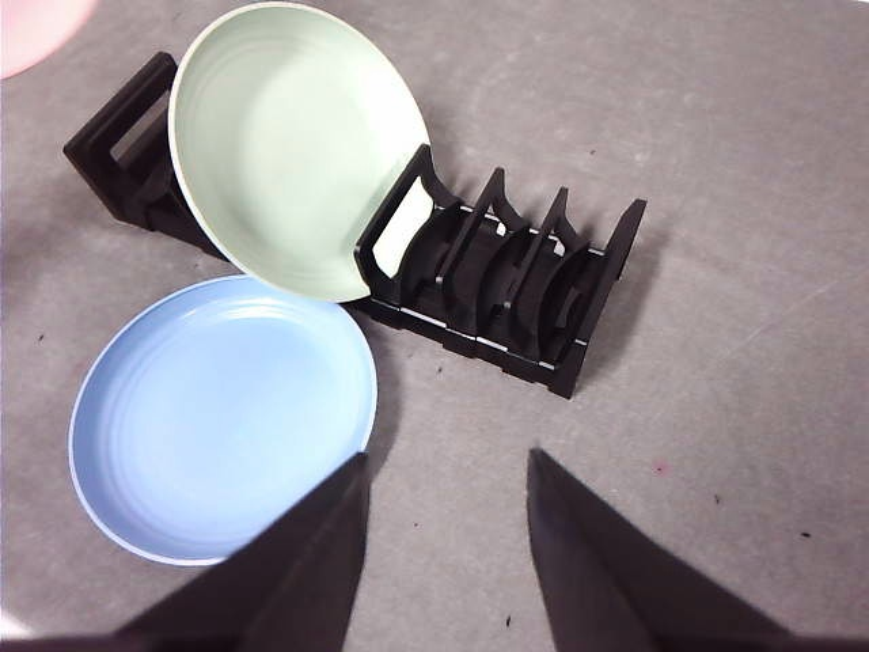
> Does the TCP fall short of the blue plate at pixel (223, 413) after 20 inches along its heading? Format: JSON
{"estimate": false}
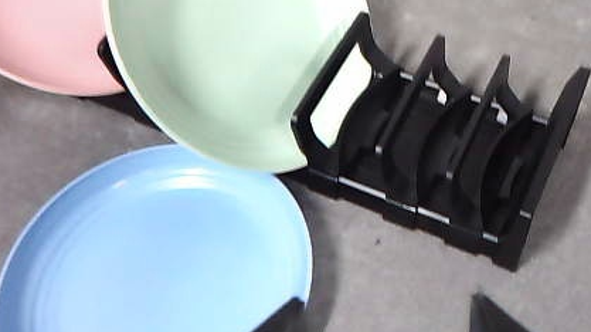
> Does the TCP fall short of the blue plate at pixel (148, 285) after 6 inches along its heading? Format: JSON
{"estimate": true}
